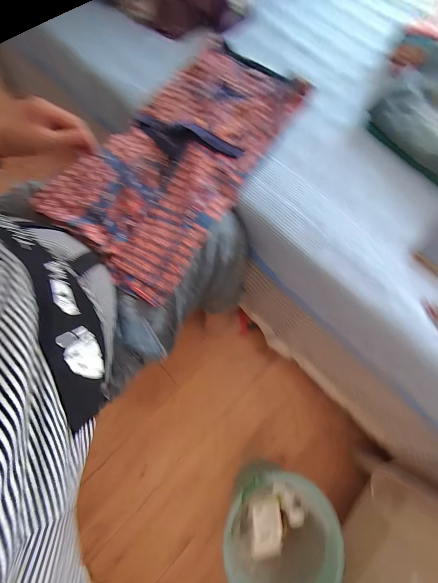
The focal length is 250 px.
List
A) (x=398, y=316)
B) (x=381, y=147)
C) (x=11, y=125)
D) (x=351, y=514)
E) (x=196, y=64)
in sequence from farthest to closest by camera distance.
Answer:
(x=351, y=514), (x=196, y=64), (x=381, y=147), (x=398, y=316), (x=11, y=125)

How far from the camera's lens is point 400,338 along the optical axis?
45.1 centimetres

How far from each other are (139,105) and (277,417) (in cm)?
92.7

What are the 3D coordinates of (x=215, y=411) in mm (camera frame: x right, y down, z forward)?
(-12, 396, 812)

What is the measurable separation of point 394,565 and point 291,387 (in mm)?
408

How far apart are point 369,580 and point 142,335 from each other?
641mm

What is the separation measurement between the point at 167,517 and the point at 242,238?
79.9 centimetres

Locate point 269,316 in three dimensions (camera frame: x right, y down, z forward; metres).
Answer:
(0.136, 0.067, 0.661)

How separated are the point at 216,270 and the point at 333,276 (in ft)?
0.75

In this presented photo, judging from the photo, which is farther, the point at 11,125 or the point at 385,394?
the point at 385,394

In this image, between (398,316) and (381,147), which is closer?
(398,316)

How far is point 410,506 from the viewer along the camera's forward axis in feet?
1.59

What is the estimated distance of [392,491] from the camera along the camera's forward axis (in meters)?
0.54

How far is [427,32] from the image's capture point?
0.48 metres

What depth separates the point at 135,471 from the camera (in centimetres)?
74.5

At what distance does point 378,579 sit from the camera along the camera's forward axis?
1.496 feet

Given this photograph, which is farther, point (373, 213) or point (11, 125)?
point (373, 213)

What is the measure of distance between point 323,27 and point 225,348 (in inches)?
36.57

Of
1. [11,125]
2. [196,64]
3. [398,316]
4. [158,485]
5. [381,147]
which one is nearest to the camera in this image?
[11,125]

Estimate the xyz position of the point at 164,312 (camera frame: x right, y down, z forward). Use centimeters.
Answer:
(-9.8, 3.9, 44.7)

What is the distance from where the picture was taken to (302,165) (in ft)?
1.55

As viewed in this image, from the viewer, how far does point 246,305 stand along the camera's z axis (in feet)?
2.33

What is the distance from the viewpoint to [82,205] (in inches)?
17.99
